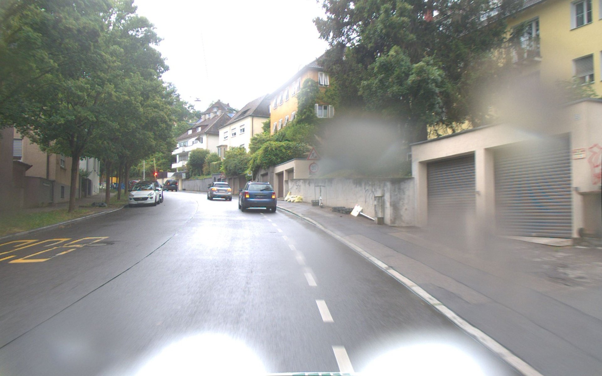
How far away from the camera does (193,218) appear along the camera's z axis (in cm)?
1965

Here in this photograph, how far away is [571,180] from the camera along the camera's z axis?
459 inches

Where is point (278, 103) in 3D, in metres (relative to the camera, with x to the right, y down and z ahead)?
(-3.45, -9.67, 62.75)

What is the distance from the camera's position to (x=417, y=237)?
1372 centimetres

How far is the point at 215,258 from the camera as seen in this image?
10116 millimetres

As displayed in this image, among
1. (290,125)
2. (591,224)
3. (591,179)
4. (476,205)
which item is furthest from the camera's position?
(290,125)

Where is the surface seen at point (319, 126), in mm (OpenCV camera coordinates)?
(1435, -5839, 53057)

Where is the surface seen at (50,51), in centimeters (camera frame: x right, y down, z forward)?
(-769, -383, 1528)

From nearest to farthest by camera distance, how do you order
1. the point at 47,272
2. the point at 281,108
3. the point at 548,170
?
the point at 47,272
the point at 548,170
the point at 281,108

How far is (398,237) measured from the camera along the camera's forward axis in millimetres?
14090

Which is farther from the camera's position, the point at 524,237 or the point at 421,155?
the point at 421,155

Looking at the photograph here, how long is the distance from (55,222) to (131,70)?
25.8 feet

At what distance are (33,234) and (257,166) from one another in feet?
121

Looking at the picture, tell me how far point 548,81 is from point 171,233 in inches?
847

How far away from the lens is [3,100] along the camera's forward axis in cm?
1501

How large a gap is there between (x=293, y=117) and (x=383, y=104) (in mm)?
38364

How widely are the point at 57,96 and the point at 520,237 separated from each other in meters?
16.2

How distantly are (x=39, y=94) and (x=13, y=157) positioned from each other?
9.53 meters

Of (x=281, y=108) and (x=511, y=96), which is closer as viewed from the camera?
(x=511, y=96)

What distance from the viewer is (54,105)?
20546mm

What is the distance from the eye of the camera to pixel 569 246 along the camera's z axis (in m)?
10.5

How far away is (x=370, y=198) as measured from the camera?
20.1m

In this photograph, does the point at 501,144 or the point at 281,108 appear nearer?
the point at 501,144
